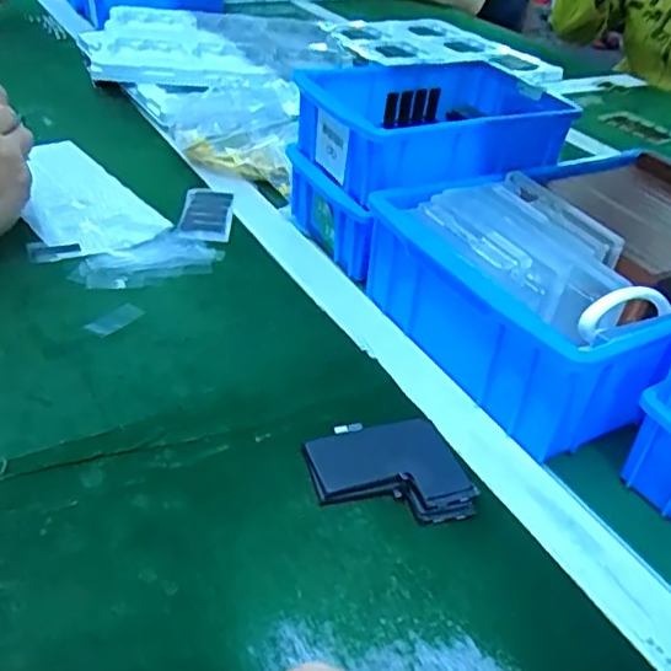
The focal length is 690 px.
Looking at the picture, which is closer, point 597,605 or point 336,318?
point 597,605

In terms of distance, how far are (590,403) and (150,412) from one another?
0.809 feet

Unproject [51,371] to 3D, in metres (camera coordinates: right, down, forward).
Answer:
(-0.172, 0.022, 0.417)

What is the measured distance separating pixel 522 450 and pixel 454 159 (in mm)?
230

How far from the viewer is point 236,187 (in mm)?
655

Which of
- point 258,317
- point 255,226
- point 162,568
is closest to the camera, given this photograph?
point 162,568

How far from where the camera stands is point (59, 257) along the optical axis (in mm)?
524

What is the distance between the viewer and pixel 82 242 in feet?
1.787

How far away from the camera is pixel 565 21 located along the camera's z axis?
1350mm

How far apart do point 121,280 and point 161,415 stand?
0.151m

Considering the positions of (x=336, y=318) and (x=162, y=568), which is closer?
(x=162, y=568)

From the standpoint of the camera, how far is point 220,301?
0.496 metres

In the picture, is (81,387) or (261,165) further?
(261,165)

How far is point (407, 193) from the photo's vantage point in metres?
0.483

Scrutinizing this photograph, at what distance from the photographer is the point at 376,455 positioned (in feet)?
1.227

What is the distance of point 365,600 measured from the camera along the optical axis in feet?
1.033

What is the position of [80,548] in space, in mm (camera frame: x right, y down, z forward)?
(-119, 99, 321)

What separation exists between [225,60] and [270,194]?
1.117 ft

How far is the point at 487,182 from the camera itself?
1.664 feet

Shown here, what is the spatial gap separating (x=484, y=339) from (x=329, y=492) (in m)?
0.128

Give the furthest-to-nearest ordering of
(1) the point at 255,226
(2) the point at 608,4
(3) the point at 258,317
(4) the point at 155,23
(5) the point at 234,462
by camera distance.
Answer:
(2) the point at 608,4, (4) the point at 155,23, (1) the point at 255,226, (3) the point at 258,317, (5) the point at 234,462

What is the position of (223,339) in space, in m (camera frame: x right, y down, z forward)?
(-0.075, 0.003, 0.460)

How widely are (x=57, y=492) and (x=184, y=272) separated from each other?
0.735ft
